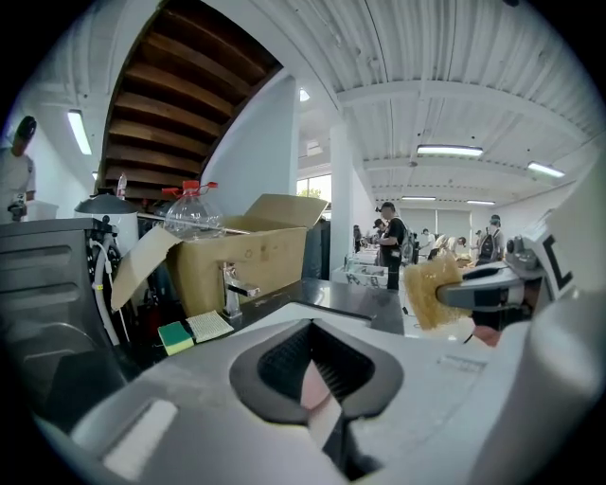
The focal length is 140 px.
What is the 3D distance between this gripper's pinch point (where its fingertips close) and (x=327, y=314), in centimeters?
38.4

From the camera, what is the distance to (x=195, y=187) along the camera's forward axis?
1.422 feet

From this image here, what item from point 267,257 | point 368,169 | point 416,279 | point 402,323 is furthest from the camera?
point 368,169

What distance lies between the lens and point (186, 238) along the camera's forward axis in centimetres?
39.4

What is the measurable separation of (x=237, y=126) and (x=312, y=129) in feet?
4.13

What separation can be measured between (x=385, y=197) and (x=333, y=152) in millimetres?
2886

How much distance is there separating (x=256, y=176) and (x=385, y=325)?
4.266 ft

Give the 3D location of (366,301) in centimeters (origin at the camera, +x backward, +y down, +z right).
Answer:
(-50.4, 21.4, 23.0)

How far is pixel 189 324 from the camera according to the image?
0.28 metres

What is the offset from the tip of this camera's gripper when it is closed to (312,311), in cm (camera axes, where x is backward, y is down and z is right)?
(-36.1, 17.4, 1.3)

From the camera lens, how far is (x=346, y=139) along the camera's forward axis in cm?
149.1

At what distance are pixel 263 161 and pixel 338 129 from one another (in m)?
1.20

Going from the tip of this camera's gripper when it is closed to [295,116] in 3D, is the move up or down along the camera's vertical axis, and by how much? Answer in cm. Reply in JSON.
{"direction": "up", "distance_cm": 113.1}

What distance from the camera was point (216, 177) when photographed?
1.46m

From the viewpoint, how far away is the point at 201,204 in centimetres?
45.1

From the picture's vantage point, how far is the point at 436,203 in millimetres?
3027

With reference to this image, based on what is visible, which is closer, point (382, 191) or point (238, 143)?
point (238, 143)

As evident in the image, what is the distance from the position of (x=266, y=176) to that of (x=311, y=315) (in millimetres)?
1051

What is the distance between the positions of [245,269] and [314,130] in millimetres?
2539

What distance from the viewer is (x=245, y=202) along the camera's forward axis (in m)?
1.18

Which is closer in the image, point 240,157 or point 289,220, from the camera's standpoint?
point 289,220

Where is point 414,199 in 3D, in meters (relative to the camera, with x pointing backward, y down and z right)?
(-3.357, -1.314, 3.019)

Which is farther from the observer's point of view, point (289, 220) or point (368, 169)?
point (368, 169)

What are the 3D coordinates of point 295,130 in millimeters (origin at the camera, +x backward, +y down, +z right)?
(-960, -931, -87)

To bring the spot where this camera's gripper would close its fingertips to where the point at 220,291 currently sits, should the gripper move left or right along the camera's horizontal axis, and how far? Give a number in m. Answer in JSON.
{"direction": "left", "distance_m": 0.268}

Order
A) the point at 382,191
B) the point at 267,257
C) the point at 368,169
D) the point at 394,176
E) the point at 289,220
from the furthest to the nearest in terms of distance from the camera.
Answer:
1. the point at 382,191
2. the point at 394,176
3. the point at 368,169
4. the point at 289,220
5. the point at 267,257

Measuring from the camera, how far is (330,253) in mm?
1705
